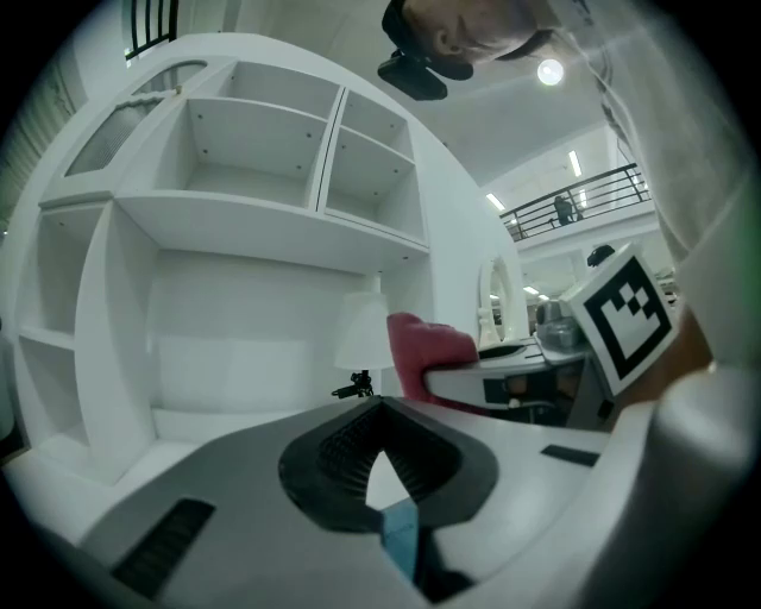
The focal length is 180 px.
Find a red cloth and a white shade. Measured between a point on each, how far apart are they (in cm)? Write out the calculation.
Red cloth: at (421, 345), depth ≈ 13.8 cm
White shade: at (363, 347), depth ≈ 35.6 cm
Offset across the image ≈ 8.3 cm
Depth offset = 35.6 - 13.8 = 21.8 cm
Distance = sqrt(offset across the image^2 + depth offset^2) = sqrt(8.3^2 + 21.8^2) = 23.3 cm
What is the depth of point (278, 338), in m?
0.428
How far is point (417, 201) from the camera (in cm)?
41.0
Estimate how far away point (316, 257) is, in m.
0.410
